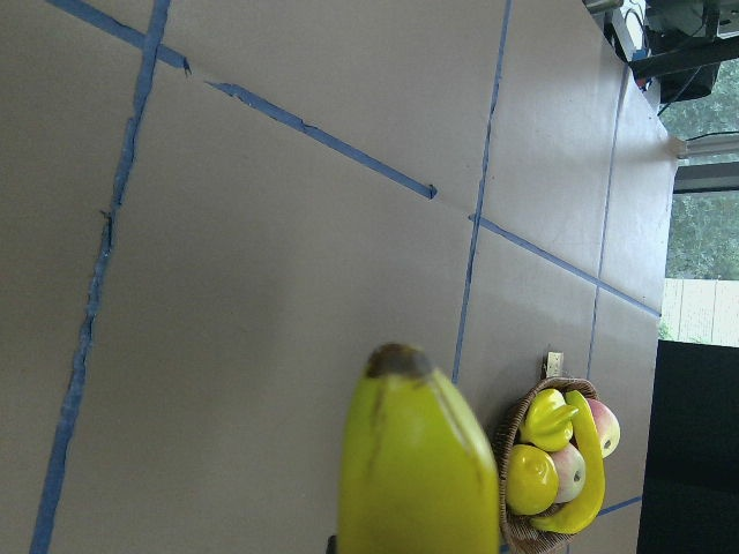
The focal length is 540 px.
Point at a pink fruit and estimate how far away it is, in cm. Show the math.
Pixel: (568, 461)
Endpoints: (566, 447), (571, 499)
Size in pixels = √((571 - 566)² + (499 - 447)²) = 52 px
Real size ≈ 6.3 cm
Distance from the camera = focal length · real size / size in pixels = 540 · 6.3 / 52 = 65.4 cm
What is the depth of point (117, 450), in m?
0.327
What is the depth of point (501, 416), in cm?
68.2
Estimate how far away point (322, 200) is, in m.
0.444
